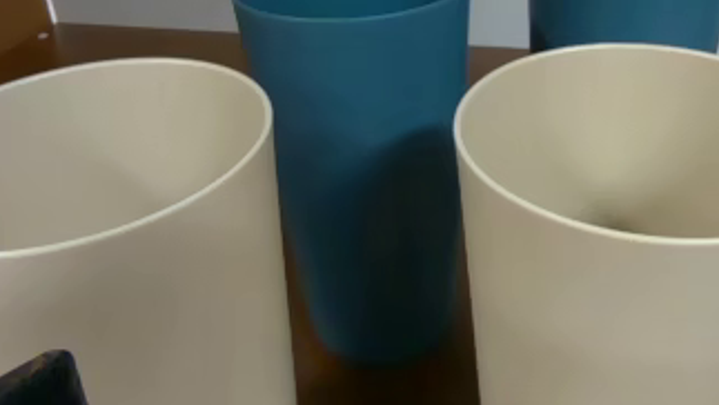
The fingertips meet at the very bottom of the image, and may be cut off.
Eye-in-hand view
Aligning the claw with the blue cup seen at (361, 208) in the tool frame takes 29 millimeters to the left and 75 millimeters down.
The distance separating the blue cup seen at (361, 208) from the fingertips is 181 millimeters.
